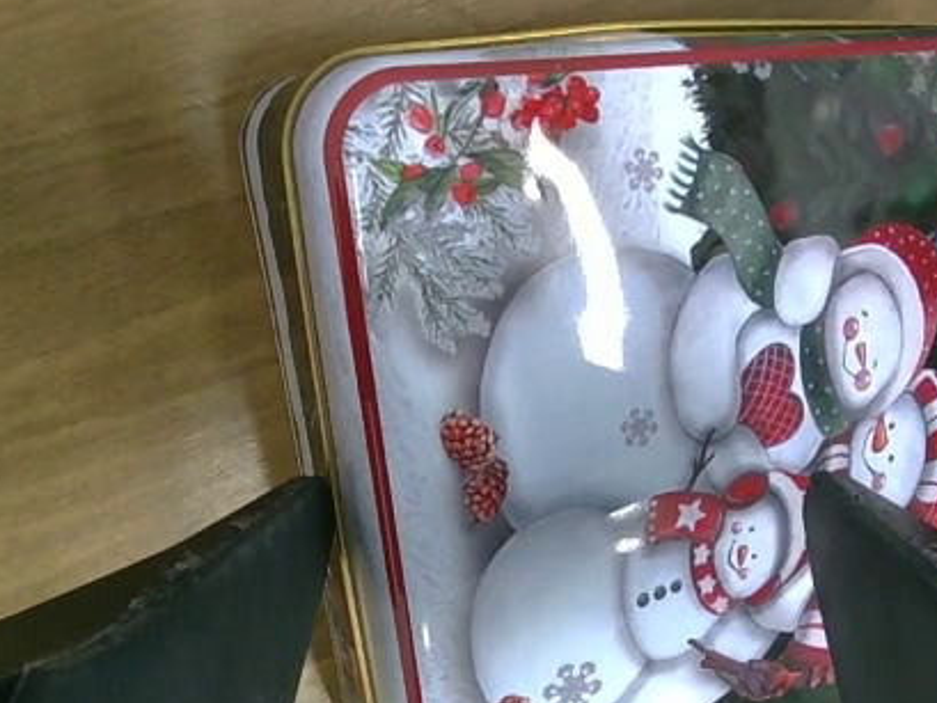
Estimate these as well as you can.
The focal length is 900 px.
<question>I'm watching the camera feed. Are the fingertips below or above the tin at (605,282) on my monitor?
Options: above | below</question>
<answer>below</answer>
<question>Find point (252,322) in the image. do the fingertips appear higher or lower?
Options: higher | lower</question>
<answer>lower</answer>
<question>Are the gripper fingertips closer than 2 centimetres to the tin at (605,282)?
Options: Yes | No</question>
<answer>No</answer>
